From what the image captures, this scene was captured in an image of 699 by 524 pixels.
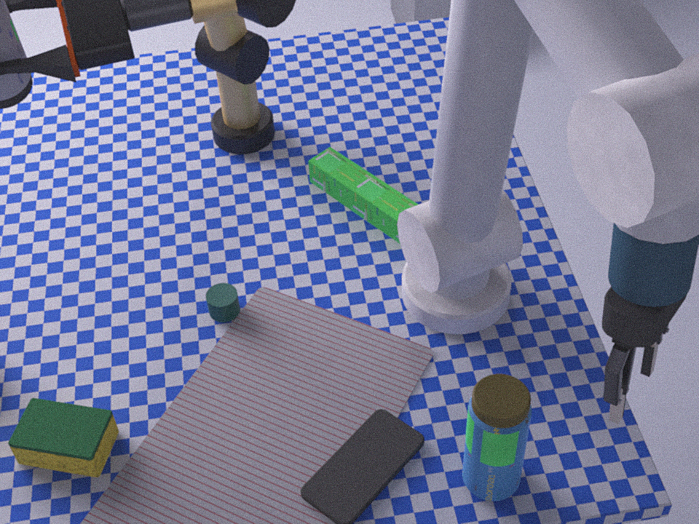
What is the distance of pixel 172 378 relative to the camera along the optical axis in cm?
117.9

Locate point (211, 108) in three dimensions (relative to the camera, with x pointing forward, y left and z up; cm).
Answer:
(152.9, 21.1, 23.4)

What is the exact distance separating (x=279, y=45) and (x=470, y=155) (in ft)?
2.325

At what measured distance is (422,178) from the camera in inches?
55.25

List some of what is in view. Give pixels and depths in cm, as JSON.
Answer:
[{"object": "phone", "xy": [362, 467], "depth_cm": 107.5}, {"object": "cap", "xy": [223, 302], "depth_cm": 121.5}]

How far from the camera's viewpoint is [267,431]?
1121 mm

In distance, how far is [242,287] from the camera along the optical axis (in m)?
1.274

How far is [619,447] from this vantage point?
1.093 meters

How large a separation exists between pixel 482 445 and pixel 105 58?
1.806 feet

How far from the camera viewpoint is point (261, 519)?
104.6 cm

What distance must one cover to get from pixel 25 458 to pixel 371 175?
0.569 m

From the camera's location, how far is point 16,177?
1436 mm

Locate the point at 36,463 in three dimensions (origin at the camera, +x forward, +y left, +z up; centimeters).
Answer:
(109.2, 34.2, -22.0)

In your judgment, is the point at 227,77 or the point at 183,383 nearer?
the point at 183,383

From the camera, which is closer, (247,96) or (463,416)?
(463,416)

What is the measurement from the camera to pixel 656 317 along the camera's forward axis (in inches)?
31.67

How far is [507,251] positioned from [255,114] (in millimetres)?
469

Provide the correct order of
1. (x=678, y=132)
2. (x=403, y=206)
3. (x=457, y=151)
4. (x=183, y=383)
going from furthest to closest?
(x=403, y=206) → (x=183, y=383) → (x=457, y=151) → (x=678, y=132)
